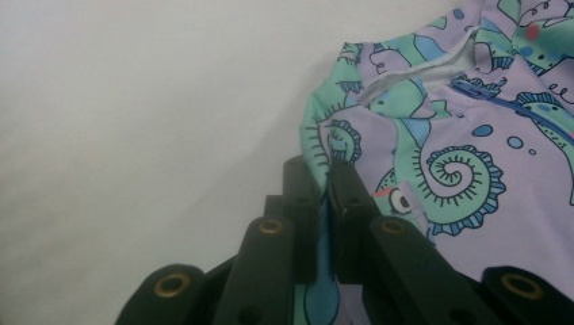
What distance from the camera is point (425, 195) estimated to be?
116 mm

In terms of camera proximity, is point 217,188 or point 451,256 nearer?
point 451,256

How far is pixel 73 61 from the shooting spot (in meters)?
0.173

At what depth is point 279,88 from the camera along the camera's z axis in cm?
16.7

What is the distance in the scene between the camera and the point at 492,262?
0.103 metres

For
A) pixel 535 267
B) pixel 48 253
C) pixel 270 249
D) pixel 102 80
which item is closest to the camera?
pixel 270 249

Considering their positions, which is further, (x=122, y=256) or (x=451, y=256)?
(x=122, y=256)

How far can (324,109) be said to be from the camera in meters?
0.126

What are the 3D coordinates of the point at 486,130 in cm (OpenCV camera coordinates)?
(9.3, -1.5, 13.5)

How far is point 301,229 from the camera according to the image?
0.263ft

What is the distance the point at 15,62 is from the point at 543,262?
0.906 feet

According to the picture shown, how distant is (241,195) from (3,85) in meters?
0.152

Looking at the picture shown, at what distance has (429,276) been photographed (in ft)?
0.179

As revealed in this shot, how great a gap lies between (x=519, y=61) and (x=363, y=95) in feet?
0.320

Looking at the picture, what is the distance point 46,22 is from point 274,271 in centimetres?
22.7

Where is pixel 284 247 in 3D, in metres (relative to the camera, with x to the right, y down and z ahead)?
(-0.001, 0.019, 0.066)

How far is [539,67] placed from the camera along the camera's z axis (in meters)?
0.165

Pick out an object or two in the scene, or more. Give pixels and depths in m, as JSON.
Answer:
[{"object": "garment", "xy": [462, 136], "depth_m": 0.133}]
